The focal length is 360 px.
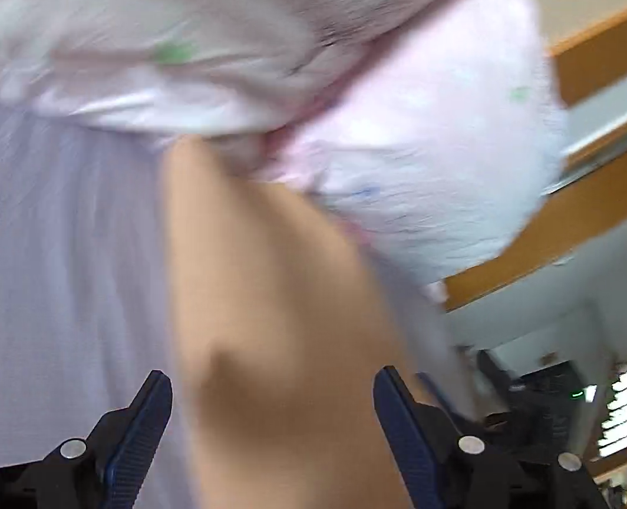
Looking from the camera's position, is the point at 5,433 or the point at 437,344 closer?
the point at 5,433

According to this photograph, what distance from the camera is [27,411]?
0.106 metres

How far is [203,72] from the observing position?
21.1cm

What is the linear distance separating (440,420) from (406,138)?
33.6 cm

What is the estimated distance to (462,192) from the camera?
0.453 metres

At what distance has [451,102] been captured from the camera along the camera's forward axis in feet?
1.134

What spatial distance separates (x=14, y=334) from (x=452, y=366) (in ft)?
2.099

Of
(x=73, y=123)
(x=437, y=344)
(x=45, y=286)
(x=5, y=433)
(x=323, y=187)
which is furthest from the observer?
(x=437, y=344)

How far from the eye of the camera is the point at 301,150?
1.189 ft

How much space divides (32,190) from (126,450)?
16.2 cm

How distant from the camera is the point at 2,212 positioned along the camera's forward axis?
0.435ft

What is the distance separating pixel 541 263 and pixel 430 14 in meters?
1.607

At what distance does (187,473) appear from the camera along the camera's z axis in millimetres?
153

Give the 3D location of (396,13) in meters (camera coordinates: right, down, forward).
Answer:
(0.074, -0.201, 0.251)

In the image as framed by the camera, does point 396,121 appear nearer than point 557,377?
No

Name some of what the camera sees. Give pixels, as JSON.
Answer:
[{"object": "tan garment", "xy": [277, 370]}]

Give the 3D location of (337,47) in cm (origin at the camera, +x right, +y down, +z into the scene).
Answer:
(2.3, -16.5, 25.7)

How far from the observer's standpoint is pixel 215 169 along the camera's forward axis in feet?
0.832
